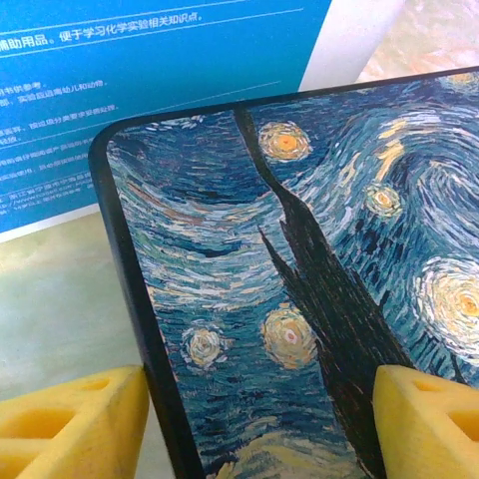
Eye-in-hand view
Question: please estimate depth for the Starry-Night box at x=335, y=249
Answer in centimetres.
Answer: Its depth is about 11.0 cm.

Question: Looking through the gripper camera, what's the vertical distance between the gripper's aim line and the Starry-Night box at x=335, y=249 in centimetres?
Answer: Target offset 1.6 cm up.

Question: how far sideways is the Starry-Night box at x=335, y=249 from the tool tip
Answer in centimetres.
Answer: Should be 2.1 cm to the right.

